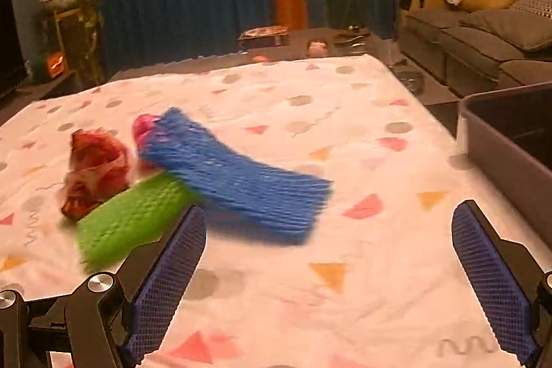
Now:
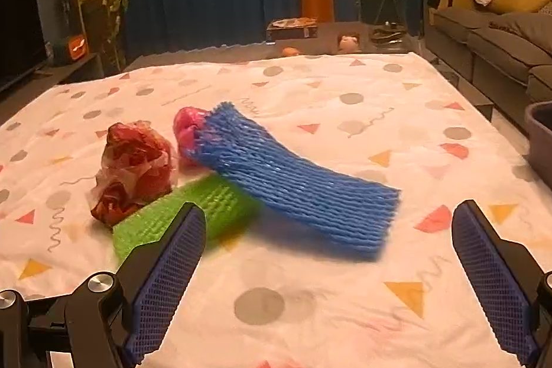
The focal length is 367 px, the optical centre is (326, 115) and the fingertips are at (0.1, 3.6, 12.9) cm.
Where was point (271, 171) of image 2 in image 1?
[212, 167]
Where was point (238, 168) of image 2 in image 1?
[181, 165]
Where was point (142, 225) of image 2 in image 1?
[102, 219]
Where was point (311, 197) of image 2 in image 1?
[246, 189]
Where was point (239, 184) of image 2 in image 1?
[181, 179]
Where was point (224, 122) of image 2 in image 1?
[172, 125]
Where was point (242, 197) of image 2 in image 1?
[185, 190]
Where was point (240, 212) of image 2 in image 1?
[183, 203]
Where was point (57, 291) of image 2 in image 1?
[34, 283]
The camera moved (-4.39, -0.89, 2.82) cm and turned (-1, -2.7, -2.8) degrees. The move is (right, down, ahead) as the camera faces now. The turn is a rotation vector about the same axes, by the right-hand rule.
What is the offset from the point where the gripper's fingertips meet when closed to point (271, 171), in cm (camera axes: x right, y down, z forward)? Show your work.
Match in image 1: (212, 167)
Lens distortion: too large to triangulate
Estimated depth ≈ 28.2 cm
Right of the camera = (x - centre x) · depth / focal length = (271 - 326) · 28.2 / 367 = -4.2 cm
Down from the camera = (y - centre y) · depth / focal length = (171 - 115) · 28.2 / 367 = 4.3 cm
From the fingertips = (right, down, depth) - fingertips = (-4.2, 4.3, 28.2) - (0.1, 3.6, 12.9) = (-4.3, 0.7, 15.3) cm
Between the fingers? no
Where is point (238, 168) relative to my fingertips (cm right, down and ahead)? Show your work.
Match in image 1: (181, 165)
Lens distortion: too large to triangulate
Estimated depth ≈ 27.3 cm
Right of the camera ≈ -6.8 cm
Down from the camera ≈ 4.1 cm
From the fingertips = (right, down, depth) - fingertips = (-6.8, 4.1, 27.3) - (0.1, 3.6, 12.9) = (-6.9, 0.5, 14.4) cm
Between the fingers? no
